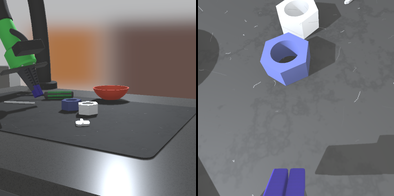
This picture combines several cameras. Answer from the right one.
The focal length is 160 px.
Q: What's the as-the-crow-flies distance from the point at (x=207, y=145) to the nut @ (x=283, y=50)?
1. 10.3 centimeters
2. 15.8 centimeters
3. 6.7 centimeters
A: 1
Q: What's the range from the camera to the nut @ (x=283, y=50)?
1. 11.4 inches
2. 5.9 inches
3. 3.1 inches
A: 2
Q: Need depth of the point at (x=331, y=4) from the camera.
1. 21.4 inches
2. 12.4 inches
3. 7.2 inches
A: 3
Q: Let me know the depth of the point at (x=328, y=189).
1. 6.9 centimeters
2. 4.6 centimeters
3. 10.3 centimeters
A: 3
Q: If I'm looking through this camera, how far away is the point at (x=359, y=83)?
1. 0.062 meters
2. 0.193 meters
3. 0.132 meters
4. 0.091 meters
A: 3
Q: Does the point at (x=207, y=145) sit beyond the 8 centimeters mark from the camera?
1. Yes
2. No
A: 1
